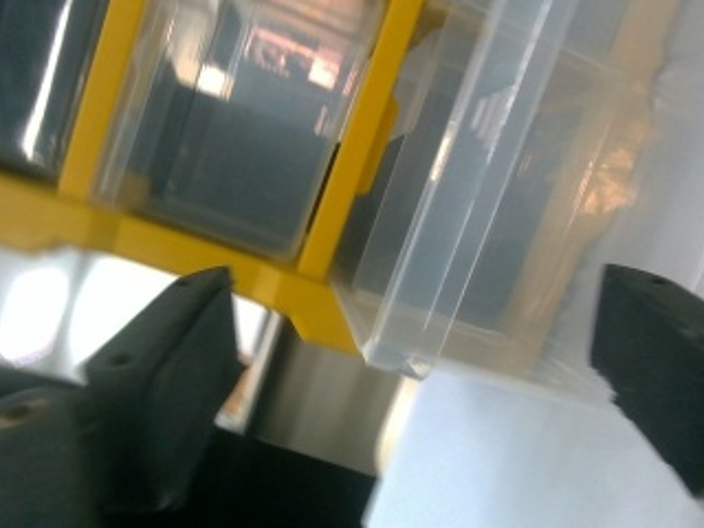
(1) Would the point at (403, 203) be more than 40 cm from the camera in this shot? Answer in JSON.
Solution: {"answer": false}
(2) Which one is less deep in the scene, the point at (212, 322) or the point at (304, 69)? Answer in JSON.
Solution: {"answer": "point at (212, 322)"}
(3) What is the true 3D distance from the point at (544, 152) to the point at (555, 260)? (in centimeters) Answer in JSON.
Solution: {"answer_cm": 4.7}
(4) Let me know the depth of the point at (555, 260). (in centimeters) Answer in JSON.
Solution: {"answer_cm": 20.6}
